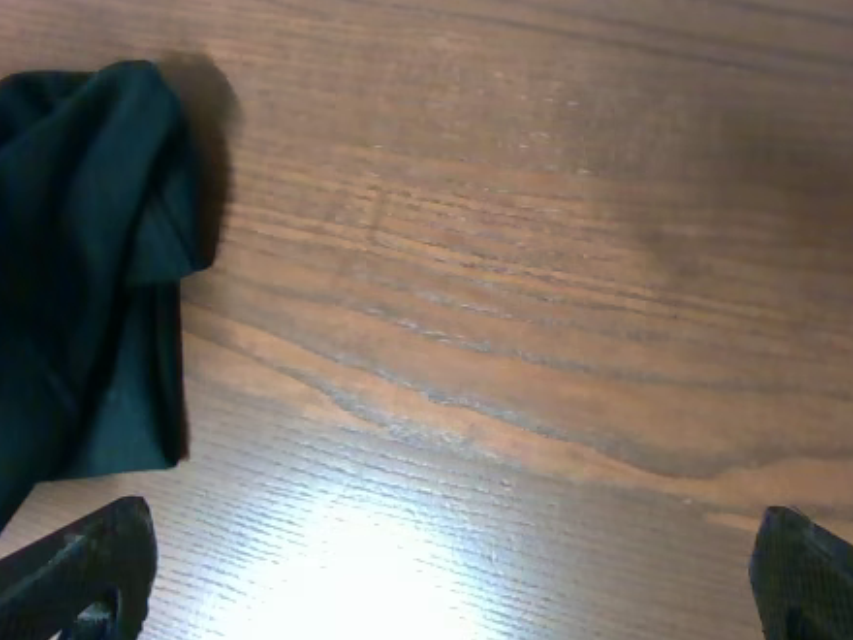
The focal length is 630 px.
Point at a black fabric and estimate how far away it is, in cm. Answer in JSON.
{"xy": [18, 189], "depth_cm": 29.3}
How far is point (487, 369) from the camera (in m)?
0.281
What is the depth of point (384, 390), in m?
0.289
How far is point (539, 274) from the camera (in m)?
0.280
